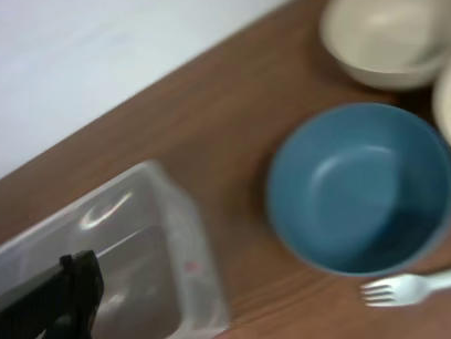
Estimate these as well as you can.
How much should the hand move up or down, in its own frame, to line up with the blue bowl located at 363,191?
It's 14.2 centimeters down.

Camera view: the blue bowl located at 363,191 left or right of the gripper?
Right for the blue bowl located at 363,191.

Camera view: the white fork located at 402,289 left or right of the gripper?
Right for the white fork located at 402,289.

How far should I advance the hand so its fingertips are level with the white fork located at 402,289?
That'd be 16.9 centimeters.

